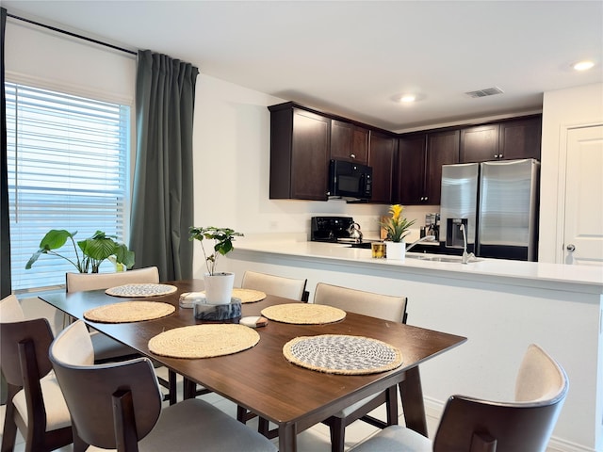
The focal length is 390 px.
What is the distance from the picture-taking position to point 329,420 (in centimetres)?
160

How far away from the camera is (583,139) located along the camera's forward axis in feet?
11.6

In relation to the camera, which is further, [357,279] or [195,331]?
[357,279]

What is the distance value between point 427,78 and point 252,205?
1.98m

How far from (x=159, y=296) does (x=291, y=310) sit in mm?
715

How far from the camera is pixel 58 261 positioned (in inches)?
108

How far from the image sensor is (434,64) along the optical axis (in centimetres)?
310

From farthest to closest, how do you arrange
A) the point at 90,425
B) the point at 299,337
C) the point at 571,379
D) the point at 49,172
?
the point at 49,172, the point at 571,379, the point at 299,337, the point at 90,425

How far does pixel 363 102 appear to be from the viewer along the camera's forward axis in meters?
4.19

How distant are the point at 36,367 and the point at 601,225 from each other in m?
4.15

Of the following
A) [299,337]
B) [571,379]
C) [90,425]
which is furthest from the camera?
[571,379]

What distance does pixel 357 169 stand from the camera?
4.50m

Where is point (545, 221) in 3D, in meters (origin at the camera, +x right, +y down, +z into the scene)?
(2.30, -0.04, 3.72)

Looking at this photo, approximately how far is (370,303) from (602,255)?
2838 millimetres

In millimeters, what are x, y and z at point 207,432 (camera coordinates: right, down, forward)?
(-301, 663, 1261)

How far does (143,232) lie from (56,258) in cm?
59

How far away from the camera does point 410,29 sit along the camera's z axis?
2.53m

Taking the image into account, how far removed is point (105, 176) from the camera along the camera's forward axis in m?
2.94

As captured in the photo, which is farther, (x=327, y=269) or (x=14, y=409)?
(x=327, y=269)

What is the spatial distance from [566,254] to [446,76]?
1971mm

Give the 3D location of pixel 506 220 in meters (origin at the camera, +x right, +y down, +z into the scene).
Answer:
(2.01, -0.05, 3.86)

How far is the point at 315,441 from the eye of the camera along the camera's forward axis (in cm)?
207
